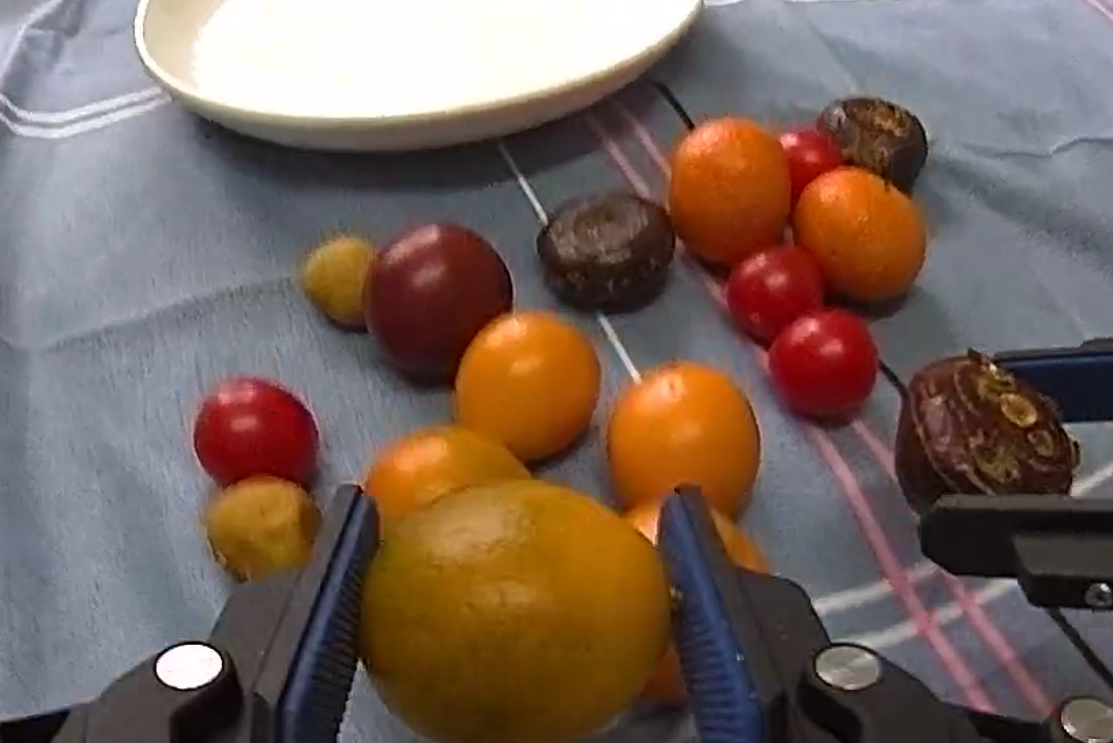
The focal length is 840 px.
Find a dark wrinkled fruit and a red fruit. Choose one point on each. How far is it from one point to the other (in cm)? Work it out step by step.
Dark wrinkled fruit: pixel (606, 251), depth ≈ 24.6 cm
Red fruit: pixel (251, 424), depth ≈ 19.8 cm
Difference across the image ≈ 10.2 cm
Depth difference = 24.6 - 19.8 = 4.8 cm
Total distance = sqrt(difference across the image^2 + depth difference^2) = sqrt(10.2^2 + 4.8^2) = 11.3 cm
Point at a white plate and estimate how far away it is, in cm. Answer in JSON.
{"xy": [432, 11], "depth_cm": 37.6}
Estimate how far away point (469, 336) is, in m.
0.22
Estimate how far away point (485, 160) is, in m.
0.31
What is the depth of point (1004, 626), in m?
0.17
